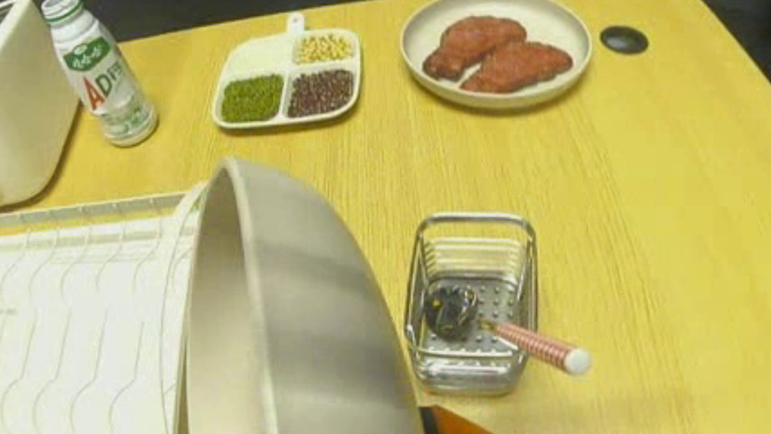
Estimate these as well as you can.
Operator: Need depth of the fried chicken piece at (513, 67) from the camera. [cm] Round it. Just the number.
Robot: 58
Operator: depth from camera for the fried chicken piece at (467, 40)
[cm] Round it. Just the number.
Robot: 62
